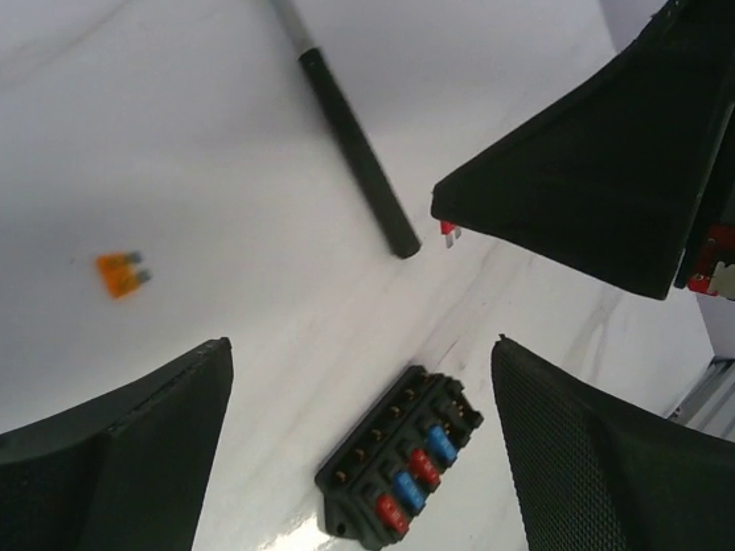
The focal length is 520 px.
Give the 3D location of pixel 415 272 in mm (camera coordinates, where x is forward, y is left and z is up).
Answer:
(335, -31, 2)

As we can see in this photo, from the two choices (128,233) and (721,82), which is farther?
(128,233)

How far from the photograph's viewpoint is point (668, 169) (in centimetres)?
13.7

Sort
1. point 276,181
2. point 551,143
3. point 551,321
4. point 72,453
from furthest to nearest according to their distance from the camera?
point 551,321, point 276,181, point 551,143, point 72,453

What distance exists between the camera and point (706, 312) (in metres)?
0.622

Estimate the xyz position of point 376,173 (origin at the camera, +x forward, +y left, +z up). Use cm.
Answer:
(31.1, -0.5, 6.1)

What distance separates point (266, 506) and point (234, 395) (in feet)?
0.179

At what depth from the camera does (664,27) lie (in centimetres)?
12.3

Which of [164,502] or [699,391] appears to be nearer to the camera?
[164,502]

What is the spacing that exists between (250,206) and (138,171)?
0.057 meters

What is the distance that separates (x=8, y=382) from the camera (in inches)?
7.56

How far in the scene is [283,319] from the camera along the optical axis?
0.884 feet

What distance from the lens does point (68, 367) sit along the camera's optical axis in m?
0.205

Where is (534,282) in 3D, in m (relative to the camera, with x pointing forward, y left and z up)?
(0.412, -0.133, -0.005)

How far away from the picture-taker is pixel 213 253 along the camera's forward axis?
0.254 metres

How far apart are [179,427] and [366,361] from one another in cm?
19.3

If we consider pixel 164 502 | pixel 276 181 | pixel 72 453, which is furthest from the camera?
pixel 276 181

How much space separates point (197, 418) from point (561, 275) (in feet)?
1.245

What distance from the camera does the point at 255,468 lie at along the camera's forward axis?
0.243 metres

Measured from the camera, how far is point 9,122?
0.211 metres

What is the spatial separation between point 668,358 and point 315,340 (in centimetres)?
42.0

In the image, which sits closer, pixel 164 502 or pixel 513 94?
pixel 164 502

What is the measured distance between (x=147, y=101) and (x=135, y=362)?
126 millimetres
